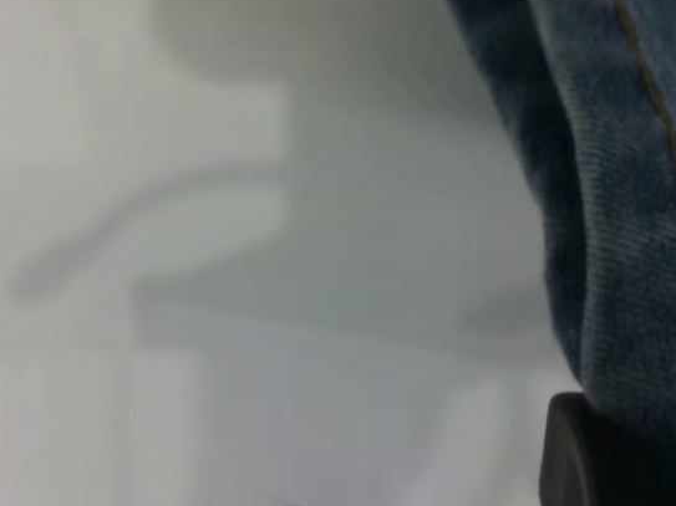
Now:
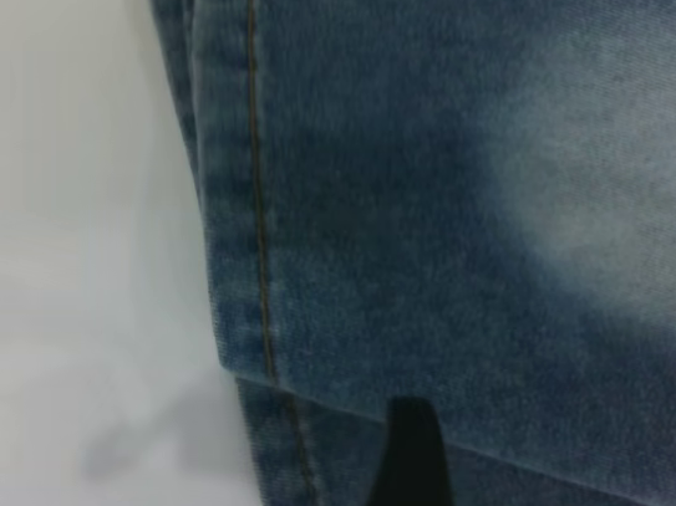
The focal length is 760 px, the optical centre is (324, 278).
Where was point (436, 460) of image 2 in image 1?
on the gripper
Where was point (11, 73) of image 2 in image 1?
out of view
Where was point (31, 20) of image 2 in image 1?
out of view
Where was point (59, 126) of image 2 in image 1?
out of view
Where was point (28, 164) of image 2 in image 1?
out of view
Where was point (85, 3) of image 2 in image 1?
out of view
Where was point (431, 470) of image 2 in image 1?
on the gripper
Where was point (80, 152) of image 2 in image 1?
out of view
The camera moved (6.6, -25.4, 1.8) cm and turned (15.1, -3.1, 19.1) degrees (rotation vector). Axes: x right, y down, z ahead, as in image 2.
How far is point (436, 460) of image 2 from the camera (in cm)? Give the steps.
In image 1: it moves with the camera, so can't triangulate
Depth: about 10.5 cm
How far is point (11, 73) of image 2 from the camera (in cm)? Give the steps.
In image 1: out of view, so can't triangulate
Depth: about 21.2 cm
